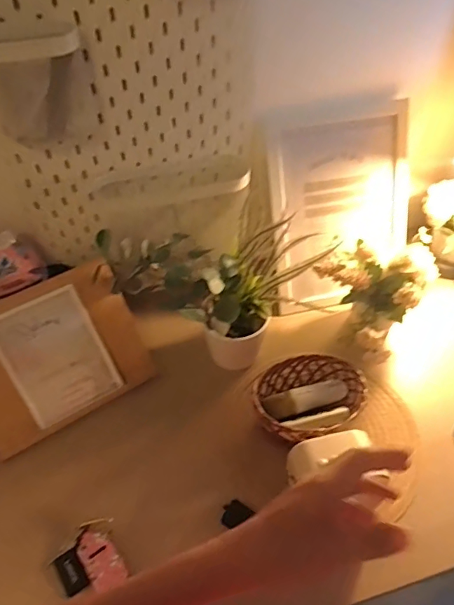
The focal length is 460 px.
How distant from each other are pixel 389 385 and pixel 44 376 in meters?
0.526

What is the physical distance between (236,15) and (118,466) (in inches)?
24.05

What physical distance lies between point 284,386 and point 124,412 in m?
0.246

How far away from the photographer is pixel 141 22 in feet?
1.790

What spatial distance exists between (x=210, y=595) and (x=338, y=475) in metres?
0.120

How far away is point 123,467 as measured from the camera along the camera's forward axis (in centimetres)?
64.6

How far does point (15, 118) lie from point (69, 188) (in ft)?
0.417

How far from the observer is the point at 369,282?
69.0 cm

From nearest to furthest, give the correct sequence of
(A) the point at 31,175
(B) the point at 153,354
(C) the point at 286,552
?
(C) the point at 286,552
(A) the point at 31,175
(B) the point at 153,354

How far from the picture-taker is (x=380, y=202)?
76.8 cm

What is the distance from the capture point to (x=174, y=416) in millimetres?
687

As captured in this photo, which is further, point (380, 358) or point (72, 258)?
point (72, 258)

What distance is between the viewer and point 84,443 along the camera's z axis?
0.661m

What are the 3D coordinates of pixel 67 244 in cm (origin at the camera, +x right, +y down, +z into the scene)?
(-25.9, -9.3, 75.2)

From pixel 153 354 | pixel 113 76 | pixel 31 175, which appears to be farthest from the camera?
pixel 153 354

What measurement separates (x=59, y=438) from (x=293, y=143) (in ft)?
1.837

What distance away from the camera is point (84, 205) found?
0.706m

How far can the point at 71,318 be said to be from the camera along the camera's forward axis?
26.24 inches

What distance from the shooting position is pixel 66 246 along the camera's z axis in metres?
0.756

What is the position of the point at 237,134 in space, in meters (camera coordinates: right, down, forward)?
(0.017, -0.246, 0.683)

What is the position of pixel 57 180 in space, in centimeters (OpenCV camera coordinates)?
(-24.3, -17.4, 66.6)

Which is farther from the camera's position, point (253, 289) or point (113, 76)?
point (253, 289)

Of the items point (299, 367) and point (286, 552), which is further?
point (299, 367)
